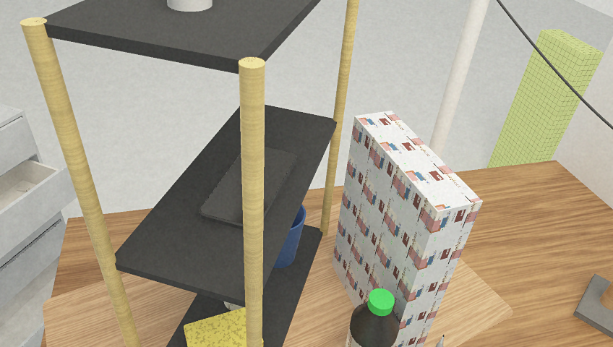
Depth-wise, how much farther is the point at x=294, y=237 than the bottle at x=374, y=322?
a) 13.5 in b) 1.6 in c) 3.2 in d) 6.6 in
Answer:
d
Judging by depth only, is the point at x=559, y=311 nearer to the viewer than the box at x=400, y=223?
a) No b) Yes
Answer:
a
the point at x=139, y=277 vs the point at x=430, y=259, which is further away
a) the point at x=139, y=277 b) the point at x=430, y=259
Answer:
a
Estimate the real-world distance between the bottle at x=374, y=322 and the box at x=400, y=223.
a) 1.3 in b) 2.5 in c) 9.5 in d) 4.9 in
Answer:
d
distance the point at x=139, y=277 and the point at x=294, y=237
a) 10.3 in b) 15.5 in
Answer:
a
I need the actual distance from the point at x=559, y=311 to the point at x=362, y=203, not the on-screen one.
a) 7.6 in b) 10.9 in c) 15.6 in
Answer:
c
